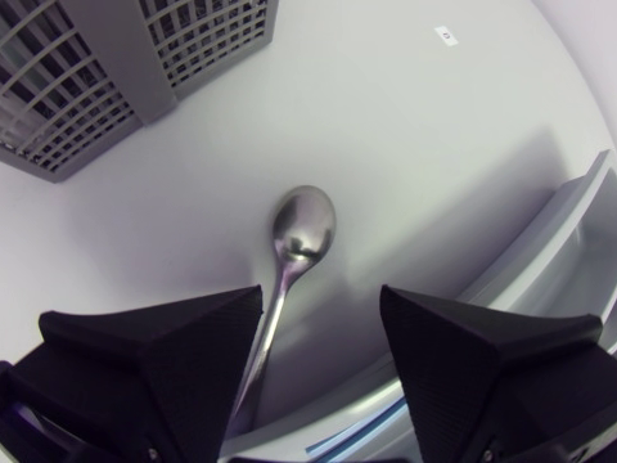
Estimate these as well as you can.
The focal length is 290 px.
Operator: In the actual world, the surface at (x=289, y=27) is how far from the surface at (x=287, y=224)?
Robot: They're about 11.7 cm apart.
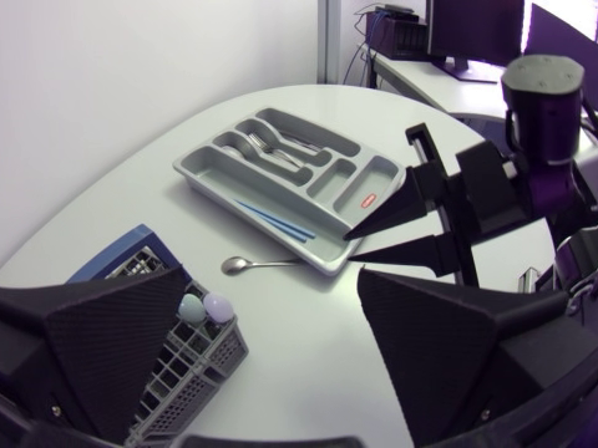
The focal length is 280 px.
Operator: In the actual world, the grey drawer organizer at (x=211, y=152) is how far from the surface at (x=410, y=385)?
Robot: They're about 53.5 cm apart.
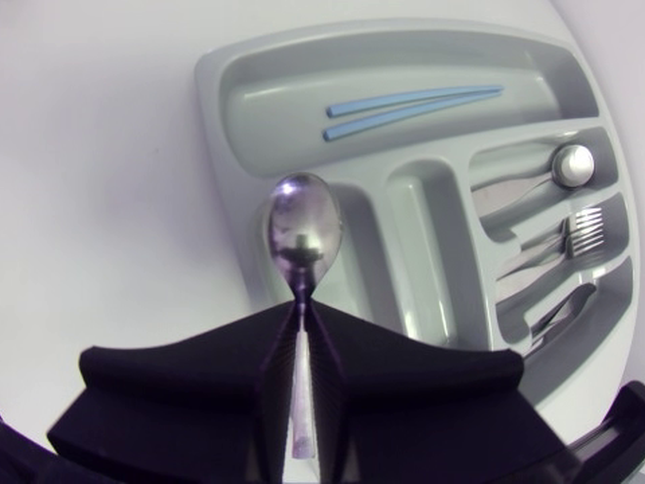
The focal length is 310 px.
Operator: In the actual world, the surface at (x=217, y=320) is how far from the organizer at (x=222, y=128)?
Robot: They're about 10.5 cm apart.
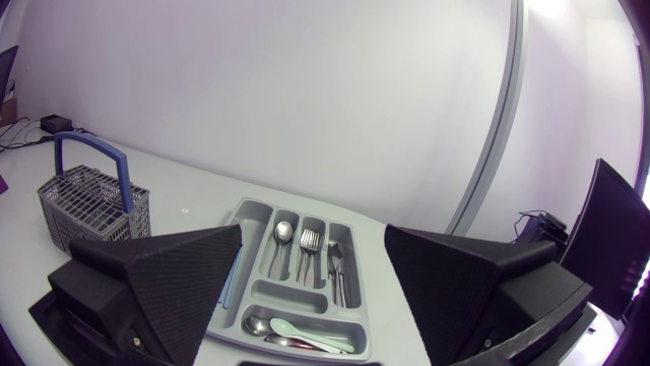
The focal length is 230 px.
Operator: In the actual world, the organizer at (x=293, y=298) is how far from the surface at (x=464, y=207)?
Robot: They're about 57.1 cm apart.
